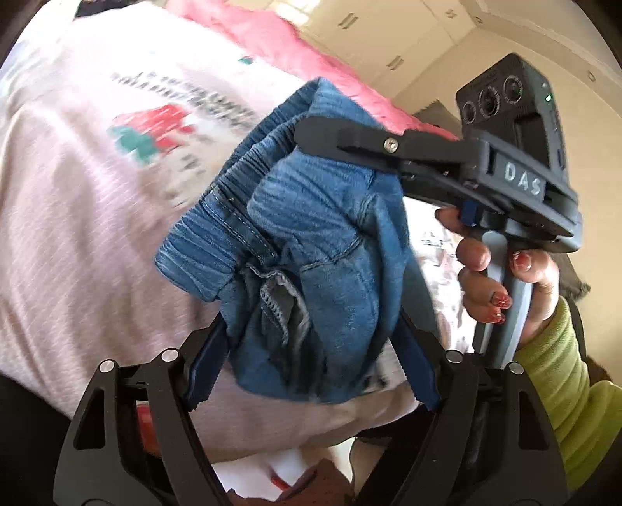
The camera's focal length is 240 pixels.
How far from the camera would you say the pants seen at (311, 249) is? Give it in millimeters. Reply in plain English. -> 92 mm.
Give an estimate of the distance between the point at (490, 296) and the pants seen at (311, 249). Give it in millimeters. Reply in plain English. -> Approximately 127 mm.
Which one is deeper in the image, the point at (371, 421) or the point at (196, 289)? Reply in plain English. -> The point at (371, 421) is the farther one.
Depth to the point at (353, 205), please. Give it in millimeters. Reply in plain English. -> It's about 91 mm away.
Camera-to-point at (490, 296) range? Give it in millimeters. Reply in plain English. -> Maybe 124 mm.
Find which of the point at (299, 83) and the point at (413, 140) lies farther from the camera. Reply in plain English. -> The more distant is the point at (299, 83).
